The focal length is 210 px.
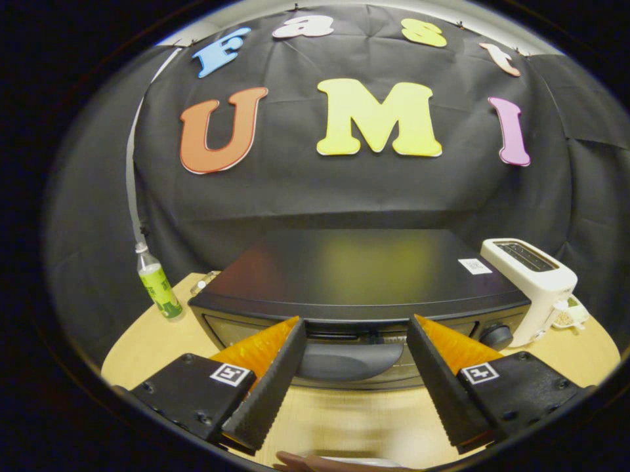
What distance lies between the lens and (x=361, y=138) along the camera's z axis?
0.48 metres

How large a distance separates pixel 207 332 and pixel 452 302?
0.24 metres

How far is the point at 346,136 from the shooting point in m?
0.49

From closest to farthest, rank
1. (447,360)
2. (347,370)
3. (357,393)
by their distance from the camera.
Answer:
(447,360)
(347,370)
(357,393)

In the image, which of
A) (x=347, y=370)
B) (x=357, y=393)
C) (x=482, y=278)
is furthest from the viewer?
(x=357, y=393)

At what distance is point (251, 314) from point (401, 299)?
0.12m

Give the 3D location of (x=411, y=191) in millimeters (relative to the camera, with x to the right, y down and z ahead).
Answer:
(238, -131, 490)

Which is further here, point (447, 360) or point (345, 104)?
point (345, 104)

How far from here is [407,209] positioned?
1.639 feet

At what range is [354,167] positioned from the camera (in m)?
0.50

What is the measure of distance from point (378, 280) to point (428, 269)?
0.06 metres

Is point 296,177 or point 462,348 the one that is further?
point 296,177

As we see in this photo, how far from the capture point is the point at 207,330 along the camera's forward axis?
7.31 inches

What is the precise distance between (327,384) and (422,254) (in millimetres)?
228

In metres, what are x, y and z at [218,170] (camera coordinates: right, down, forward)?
(-0.282, -0.213, 0.547)

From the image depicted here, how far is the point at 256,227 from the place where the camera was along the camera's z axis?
0.57m

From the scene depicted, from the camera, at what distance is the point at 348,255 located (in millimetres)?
244

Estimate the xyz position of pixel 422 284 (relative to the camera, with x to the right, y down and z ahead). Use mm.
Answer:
(93, 50, 168)

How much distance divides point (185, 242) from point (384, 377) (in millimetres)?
694

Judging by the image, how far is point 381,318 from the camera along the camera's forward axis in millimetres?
137

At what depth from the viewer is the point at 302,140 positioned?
50.3 centimetres

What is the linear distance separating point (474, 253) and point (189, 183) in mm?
718
